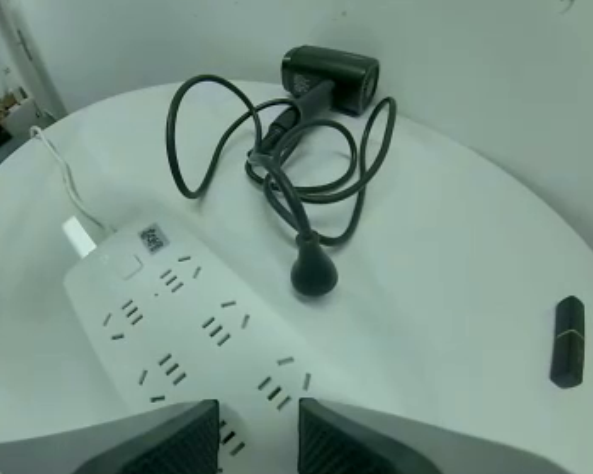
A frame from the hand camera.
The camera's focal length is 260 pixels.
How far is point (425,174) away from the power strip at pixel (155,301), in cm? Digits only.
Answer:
26.9
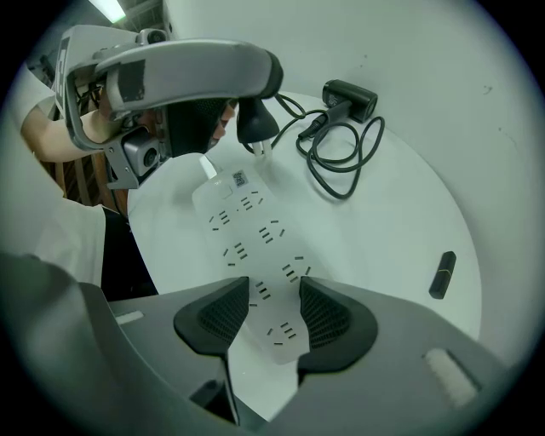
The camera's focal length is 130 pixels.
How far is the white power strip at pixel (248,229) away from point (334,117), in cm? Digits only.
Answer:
25.1
